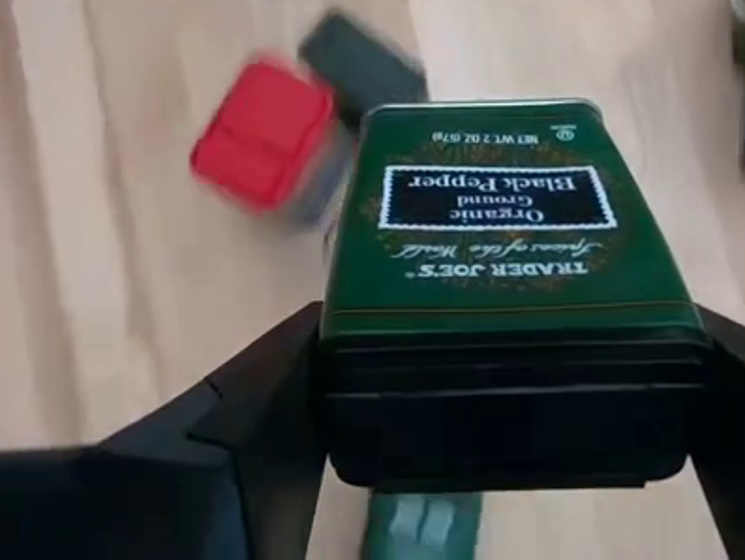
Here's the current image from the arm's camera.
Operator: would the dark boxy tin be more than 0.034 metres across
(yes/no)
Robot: Yes.
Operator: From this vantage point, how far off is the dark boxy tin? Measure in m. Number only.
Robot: 0.085
